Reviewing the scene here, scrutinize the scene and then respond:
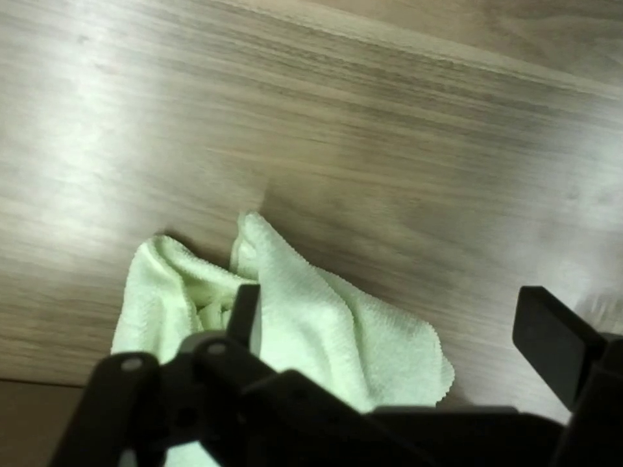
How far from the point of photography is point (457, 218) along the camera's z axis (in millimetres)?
301

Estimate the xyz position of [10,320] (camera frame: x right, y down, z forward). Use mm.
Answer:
(-185, 54, 288)

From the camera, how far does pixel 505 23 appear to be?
27.6 centimetres

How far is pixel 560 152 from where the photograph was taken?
298 mm

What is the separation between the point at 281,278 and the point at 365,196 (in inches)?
3.22

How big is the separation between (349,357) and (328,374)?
17 millimetres

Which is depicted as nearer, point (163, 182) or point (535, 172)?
point (163, 182)

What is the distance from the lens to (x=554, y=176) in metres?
0.301

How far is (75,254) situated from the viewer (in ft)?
0.927

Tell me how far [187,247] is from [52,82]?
11.7 centimetres

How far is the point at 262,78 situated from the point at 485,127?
135 mm

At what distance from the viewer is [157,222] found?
0.283 m

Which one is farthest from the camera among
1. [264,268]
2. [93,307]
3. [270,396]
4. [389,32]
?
[93,307]

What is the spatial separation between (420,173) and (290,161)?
8.0 centimetres

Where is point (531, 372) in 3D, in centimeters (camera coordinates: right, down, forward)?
(15.3, 9.7, 33.4)

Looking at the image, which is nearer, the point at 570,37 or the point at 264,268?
the point at 264,268

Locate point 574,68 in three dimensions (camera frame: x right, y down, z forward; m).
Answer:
(0.155, -0.098, 0.286)

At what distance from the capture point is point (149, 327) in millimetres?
258

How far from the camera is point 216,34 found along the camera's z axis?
262 millimetres

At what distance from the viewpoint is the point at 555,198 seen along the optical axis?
0.304 metres

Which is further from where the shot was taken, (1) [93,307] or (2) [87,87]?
(1) [93,307]

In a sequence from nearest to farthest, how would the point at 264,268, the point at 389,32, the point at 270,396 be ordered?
the point at 270,396 → the point at 264,268 → the point at 389,32

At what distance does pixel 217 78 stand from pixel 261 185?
6.6 cm
